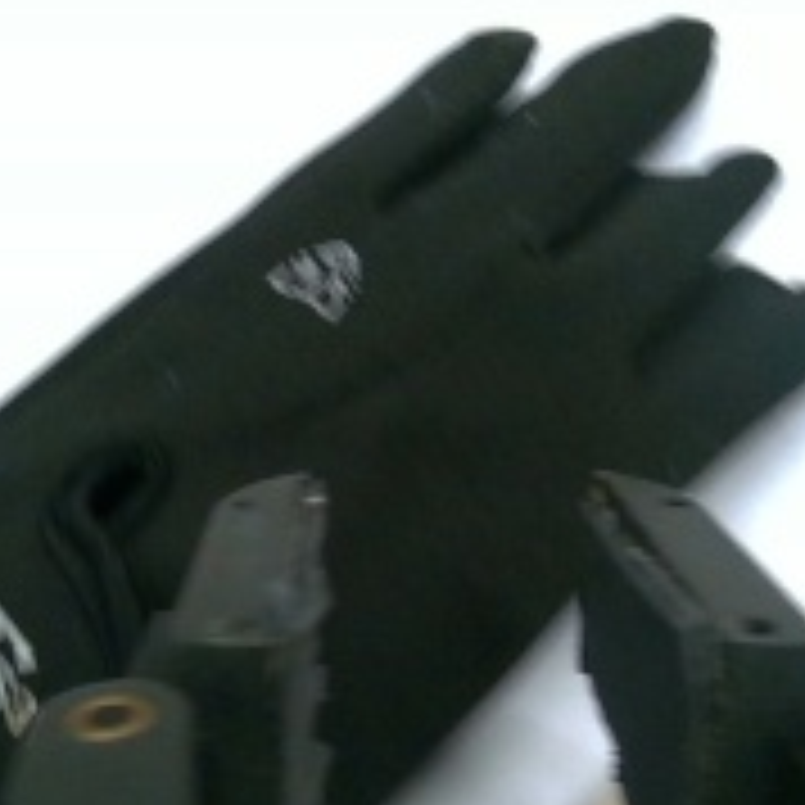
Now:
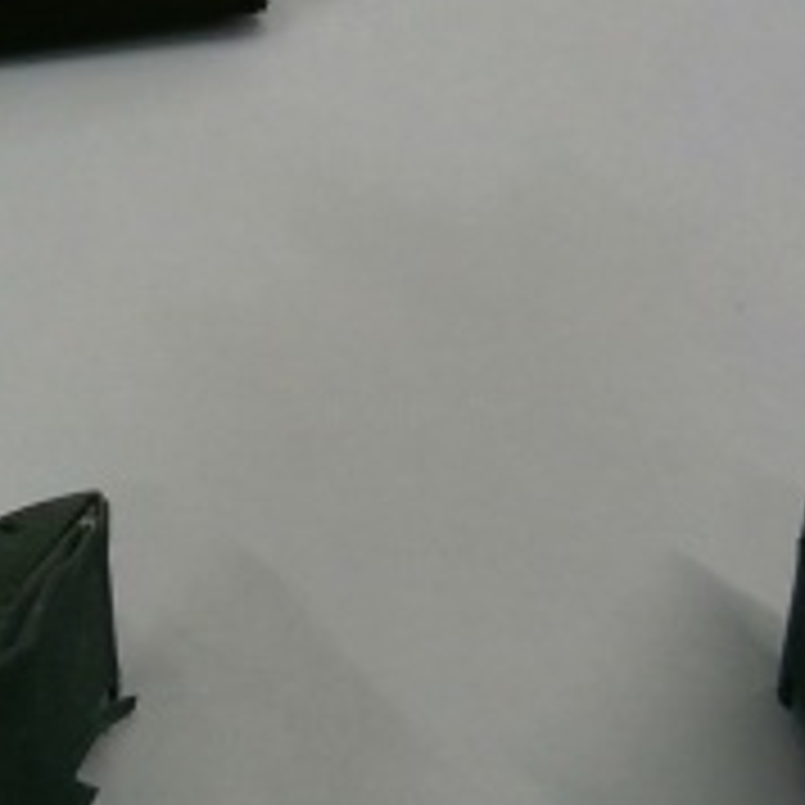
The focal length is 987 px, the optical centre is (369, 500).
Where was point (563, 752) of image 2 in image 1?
out of view
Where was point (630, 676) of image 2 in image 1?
out of view
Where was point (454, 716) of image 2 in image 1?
out of view
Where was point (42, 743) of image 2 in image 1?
on the gripper
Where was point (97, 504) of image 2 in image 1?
on the gripper
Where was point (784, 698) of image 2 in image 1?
on the gripper
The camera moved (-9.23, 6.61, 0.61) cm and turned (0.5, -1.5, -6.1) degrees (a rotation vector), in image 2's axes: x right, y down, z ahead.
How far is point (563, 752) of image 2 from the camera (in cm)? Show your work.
Same point in image 1: out of view, so can't triangulate
Depth by eye ≈ 10.5 cm
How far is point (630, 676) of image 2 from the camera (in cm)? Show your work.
Same point in image 1: out of view, so can't triangulate
Depth by eye ≈ 10.9 cm
